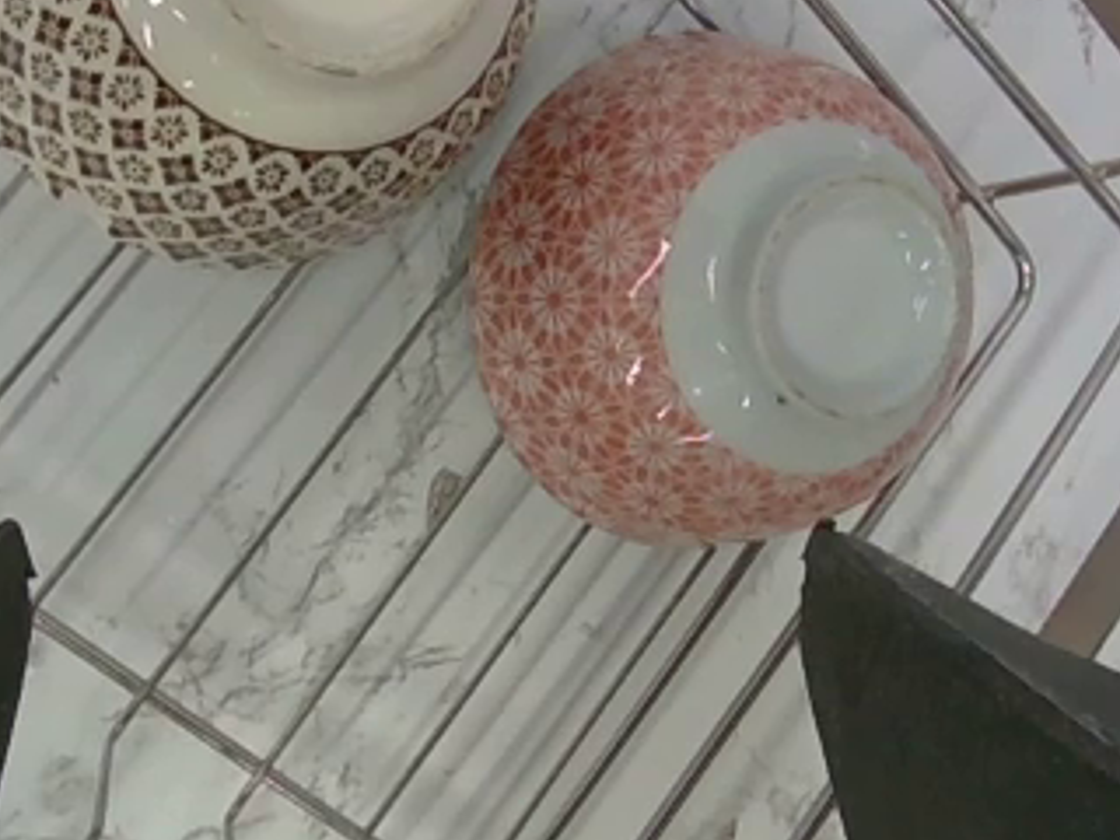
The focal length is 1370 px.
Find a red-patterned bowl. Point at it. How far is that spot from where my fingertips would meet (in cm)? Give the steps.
Where the fingertips would meet: pixel (410, 573), depth ≈ 14.9 cm
Red-patterned bowl: pixel (719, 253), depth ≈ 26.0 cm
Ahead = object depth - fingertip depth = 26.0 - 14.9 = 11.1 cm
Right of the fingertips ≈ 5.7 cm
Down from the fingertips ≈ -4.5 cm
Straight-line distance = √(ahead² + right² + down²) = √(11.1² + 5.7² + (-4.5)²) = 13.3 cm
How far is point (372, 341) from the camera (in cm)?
31.6
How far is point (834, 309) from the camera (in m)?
0.259
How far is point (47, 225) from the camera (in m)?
0.288
